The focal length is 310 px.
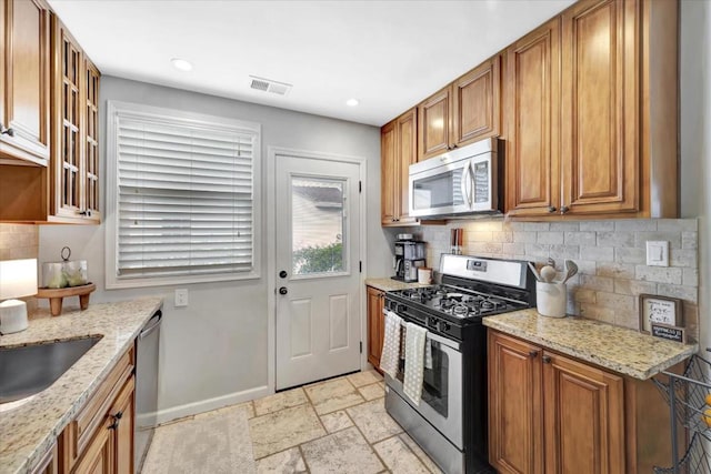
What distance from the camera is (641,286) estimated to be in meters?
1.54

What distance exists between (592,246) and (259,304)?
2.41 meters

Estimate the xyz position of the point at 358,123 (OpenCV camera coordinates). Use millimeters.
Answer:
(28, -1145, 3094)

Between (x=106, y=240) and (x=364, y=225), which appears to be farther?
(x=364, y=225)

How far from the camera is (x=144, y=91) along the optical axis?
2248 mm

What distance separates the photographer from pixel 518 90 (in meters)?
1.80

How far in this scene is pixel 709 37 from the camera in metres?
1.29

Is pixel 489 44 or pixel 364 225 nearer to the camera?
pixel 489 44

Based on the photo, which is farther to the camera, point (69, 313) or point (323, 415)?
point (323, 415)

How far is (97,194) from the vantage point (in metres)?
2.10

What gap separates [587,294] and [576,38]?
4.47ft

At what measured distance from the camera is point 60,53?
1570 mm

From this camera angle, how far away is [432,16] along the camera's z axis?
62.6 inches

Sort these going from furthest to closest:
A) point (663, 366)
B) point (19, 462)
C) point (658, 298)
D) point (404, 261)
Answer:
point (404, 261) → point (658, 298) → point (663, 366) → point (19, 462)

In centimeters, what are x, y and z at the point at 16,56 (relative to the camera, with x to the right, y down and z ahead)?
(-139, -74, 125)

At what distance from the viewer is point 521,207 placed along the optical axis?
70.7 inches

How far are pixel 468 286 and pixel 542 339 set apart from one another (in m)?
1.05

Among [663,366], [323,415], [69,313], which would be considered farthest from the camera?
[323,415]

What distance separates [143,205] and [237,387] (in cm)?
162

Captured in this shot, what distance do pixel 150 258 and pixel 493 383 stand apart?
2435 mm

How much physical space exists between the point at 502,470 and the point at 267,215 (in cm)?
234

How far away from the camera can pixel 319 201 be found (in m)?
2.91

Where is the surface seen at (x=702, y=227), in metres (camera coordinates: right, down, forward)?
(1.50, -0.04, 1.32)
